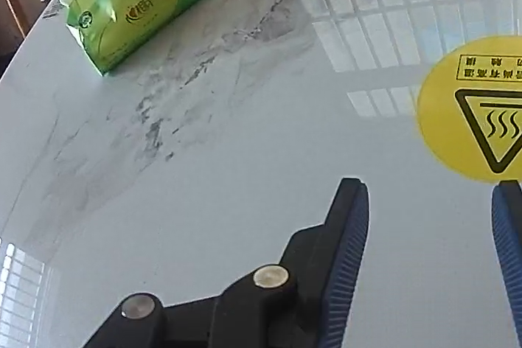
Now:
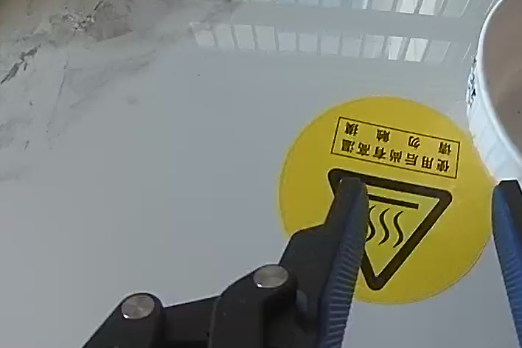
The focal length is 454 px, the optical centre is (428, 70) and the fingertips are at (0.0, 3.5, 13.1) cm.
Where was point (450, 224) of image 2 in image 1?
out of view
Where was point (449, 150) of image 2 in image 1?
out of view
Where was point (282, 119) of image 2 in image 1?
[417, 63]
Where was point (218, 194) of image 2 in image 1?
[370, 121]
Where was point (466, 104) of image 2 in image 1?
out of view
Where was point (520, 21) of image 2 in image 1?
out of view
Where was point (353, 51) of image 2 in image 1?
[468, 11]
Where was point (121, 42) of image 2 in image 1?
[284, 39]
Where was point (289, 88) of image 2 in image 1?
[421, 43]
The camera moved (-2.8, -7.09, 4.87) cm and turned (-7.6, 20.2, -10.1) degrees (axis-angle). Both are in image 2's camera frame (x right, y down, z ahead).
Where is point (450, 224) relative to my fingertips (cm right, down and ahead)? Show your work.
In image 1: out of view, so can't triangulate
Depth ≈ 19.3 cm
Right of the camera ≈ 1.0 cm
Down from the camera ≈ 6.8 cm
Offset = (right, down, depth) - fingertips = (1.0, 6.8, 19.3) - (0.0, 3.5, 13.1) = (1.0, 3.3, 6.2) cm
Is that point where the fingertips would close? no
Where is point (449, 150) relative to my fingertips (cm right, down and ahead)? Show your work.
In image 1: out of view, so can't triangulate
Depth ≈ 21.2 cm
Right of the camera = (x - centre x) · depth / focal length = (449 - 428) · 21.2 / 454 = 1.0 cm
Down from the camera = (y - centre y) · depth / focal length = (150 - 70) · 21.2 / 454 = 3.7 cm
Offset = (right, down, depth) - fingertips = (1.0, 3.7, 21.2) - (0.0, 3.5, 13.1) = (1.0, 0.2, 8.1) cm
Is that point where the fingertips would close? no
